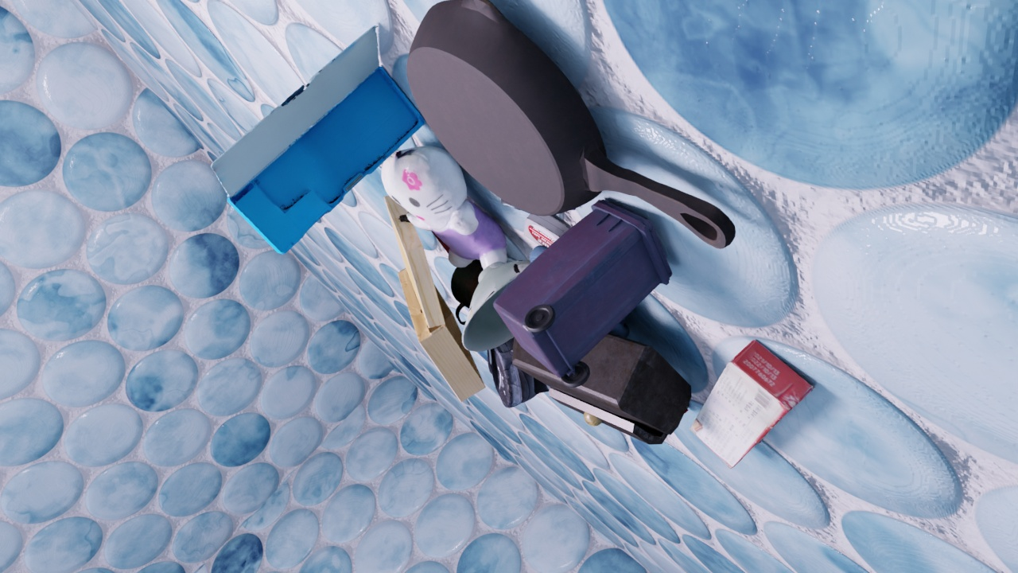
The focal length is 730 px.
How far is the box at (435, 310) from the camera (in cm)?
110.5
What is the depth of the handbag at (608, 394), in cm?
92.8
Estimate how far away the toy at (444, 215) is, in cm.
96.7
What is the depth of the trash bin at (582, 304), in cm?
71.0
